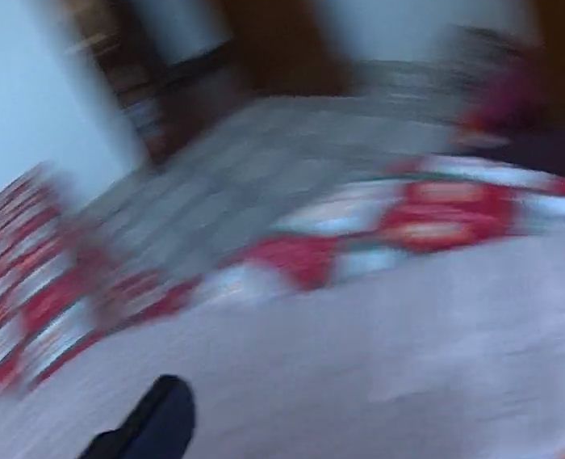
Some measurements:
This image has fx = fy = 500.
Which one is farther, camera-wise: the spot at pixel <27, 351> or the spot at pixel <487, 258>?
spot at pixel <27, 351>

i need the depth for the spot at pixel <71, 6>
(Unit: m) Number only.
3.220

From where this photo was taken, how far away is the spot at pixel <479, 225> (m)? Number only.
0.296

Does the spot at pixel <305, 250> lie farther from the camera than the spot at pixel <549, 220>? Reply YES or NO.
YES

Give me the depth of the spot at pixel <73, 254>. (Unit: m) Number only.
0.665

